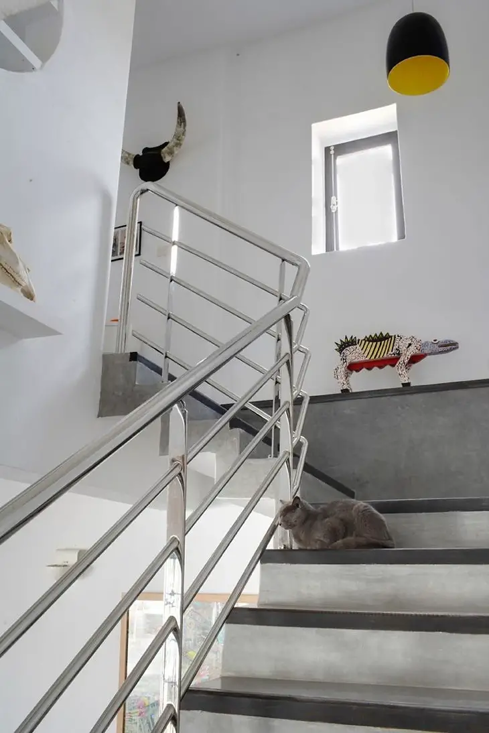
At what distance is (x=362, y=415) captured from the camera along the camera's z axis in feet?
10.9

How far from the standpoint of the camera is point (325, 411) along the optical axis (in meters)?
3.39

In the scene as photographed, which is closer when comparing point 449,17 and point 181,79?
point 449,17

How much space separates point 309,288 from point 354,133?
1.39 metres

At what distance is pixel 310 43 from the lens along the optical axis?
502 cm

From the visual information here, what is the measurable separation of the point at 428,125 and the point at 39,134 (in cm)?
309

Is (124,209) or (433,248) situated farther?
(124,209)

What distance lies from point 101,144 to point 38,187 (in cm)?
56

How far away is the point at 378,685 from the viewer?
1422 millimetres

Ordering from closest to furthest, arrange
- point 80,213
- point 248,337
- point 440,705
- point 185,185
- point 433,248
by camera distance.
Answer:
1. point 440,705
2. point 248,337
3. point 80,213
4. point 433,248
5. point 185,185

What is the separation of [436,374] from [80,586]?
2.54 metres

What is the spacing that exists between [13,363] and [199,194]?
3.20 m

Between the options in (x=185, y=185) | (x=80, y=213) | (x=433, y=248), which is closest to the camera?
(x=80, y=213)

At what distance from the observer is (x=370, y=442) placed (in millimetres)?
3279

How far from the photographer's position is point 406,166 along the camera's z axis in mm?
4438

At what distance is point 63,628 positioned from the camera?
360 cm

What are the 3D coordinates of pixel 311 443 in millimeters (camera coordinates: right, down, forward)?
(365, 416, 3385)

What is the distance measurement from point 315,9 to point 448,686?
16.5 feet

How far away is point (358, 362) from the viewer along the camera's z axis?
12.9 feet

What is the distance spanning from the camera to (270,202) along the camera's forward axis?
479 centimetres

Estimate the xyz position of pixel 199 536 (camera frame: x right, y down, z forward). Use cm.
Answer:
(-31, 115, 421)

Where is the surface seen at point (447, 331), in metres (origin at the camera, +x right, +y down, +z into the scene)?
(1.29, -0.22, 3.96)
